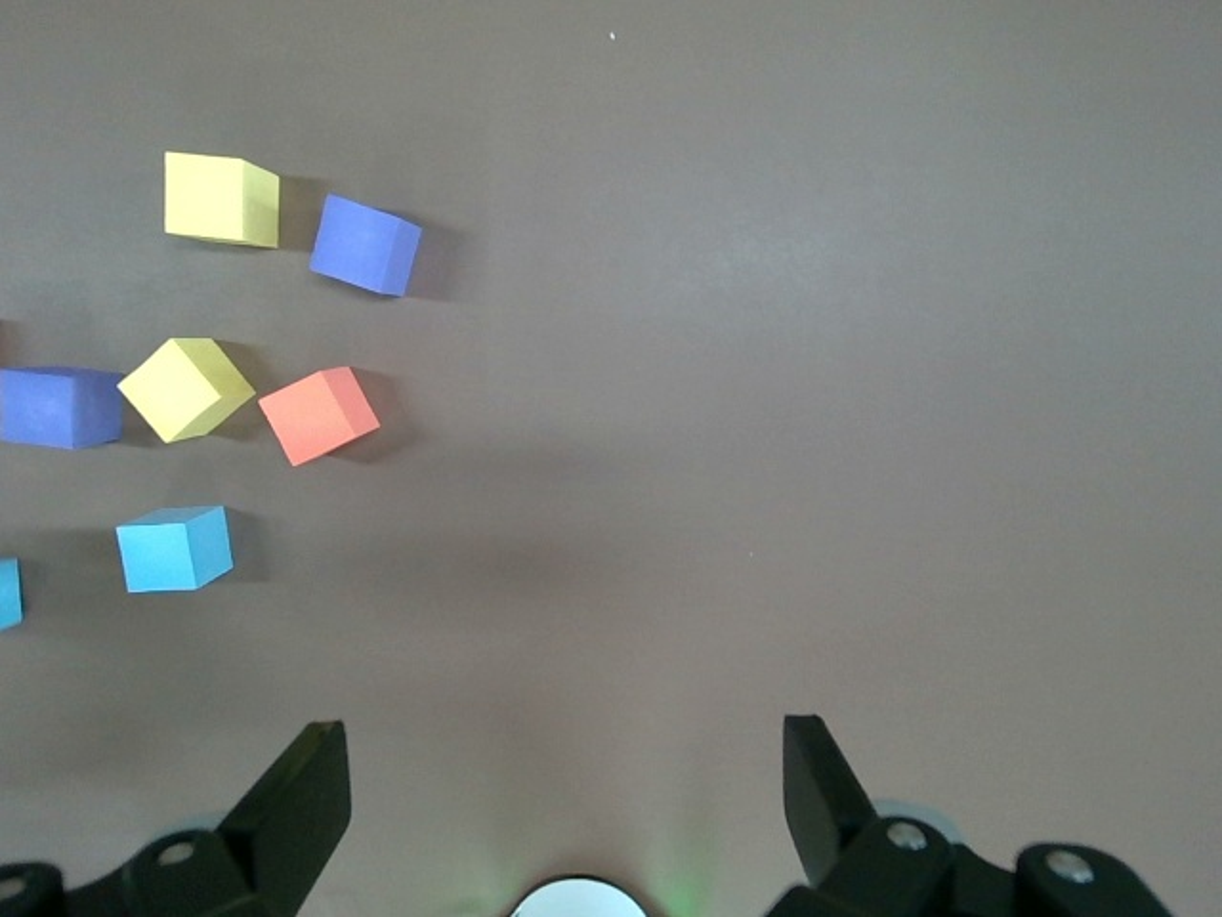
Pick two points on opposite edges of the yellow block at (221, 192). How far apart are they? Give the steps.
True span ≈ 6.3 cm
Opposite edges: (217, 240), (225, 157)
Span in the image = √((225 − 217)² + (240 − 157)²) = 83 px
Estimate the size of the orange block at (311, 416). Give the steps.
True span ≈ 7.8 cm
Opposite edges: (275, 434), (363, 392)
Span in the image = √((363 − 275)² + (434 − 392)²) = 98 px
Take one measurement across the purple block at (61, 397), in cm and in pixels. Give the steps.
True span ≈ 6.5 cm
Opposite edges: (61, 367), (61, 447)
Span in the image = 447 − 367 = 80 px
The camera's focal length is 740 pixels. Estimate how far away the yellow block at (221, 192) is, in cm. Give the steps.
Distance = focal length × true span / span in the image = 740 × 6.3 / 83 = 56.2 cm
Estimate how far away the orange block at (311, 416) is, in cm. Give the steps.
Distance = focal length × true span / span in the image = 740 × 7.8 / 98 = 58.9 cm
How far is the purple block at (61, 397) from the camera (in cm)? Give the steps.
Distance = focal length × true span / span in the image = 740 × 6.5 / 80 = 60.1 cm
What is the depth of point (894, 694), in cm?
69.1
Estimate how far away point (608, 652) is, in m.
0.69
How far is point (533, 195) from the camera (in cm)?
62.2
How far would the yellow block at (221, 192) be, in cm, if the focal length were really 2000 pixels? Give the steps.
Distance = focal length × true span / span in the image = 2000 × 6.3 / 83 = 151.8 cm
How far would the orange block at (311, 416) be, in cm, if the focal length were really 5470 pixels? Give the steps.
Distance = focal length × true span / span in the image = 5470 × 7.8 / 98 = 435.4 cm
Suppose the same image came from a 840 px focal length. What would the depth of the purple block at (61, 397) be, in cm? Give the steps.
Distance = focal length × true span / span in the image = 840 × 6.5 / 80 = 68.2 cm
